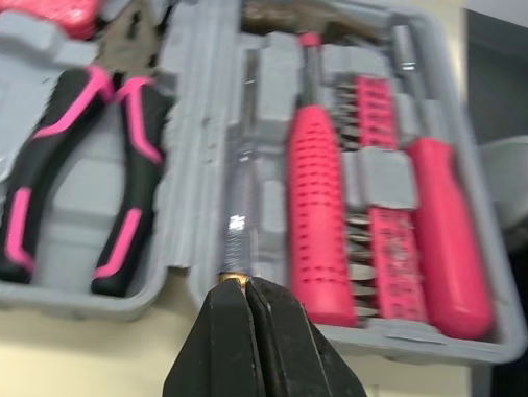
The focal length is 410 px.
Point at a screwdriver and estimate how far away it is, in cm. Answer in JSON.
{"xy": [319, 274], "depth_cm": 14.8}
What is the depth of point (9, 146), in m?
0.158
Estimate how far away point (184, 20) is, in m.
0.201
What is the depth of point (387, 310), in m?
0.149
